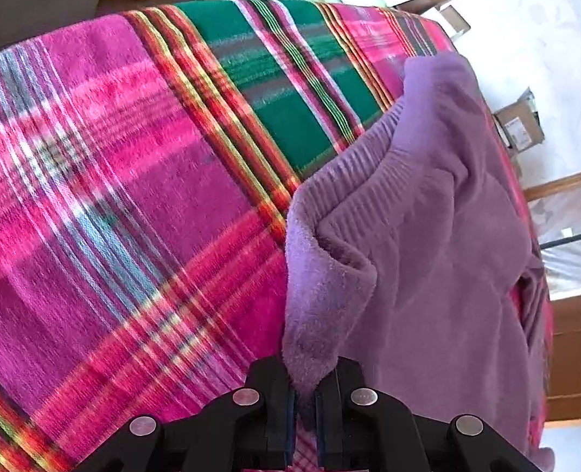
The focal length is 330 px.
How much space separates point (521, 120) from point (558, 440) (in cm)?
147.7

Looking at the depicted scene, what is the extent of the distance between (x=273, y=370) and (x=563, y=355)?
1791mm

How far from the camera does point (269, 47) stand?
164mm

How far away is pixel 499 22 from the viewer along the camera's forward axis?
1.028 meters

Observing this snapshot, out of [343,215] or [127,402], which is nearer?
[127,402]

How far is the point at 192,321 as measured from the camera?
0.349ft

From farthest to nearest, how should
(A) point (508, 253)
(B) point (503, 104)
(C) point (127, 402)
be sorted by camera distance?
(B) point (503, 104) > (A) point (508, 253) > (C) point (127, 402)

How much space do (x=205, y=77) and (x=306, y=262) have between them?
9.2cm

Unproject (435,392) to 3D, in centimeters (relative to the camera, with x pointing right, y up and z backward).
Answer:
(8.6, -9.4, -17.2)

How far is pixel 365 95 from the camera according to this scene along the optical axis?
21.5 cm

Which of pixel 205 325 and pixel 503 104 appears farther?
pixel 503 104

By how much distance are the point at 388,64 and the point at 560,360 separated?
5.495 ft

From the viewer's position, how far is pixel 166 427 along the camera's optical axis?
0.230 feet

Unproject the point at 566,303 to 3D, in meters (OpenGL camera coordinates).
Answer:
(1.690, -0.407, -1.513)

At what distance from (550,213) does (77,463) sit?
2083 millimetres

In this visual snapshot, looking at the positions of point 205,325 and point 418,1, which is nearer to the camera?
point 205,325

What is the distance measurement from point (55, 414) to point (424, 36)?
50.6 centimetres

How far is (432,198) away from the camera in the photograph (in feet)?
0.628

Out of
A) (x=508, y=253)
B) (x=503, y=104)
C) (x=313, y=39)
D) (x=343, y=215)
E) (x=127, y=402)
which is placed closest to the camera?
(x=127, y=402)

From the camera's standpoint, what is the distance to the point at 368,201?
146 millimetres

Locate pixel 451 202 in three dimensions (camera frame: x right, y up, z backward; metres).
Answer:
(0.106, 0.023, -0.203)

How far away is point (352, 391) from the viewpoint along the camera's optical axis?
0.262ft

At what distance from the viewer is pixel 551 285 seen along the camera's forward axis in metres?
1.626
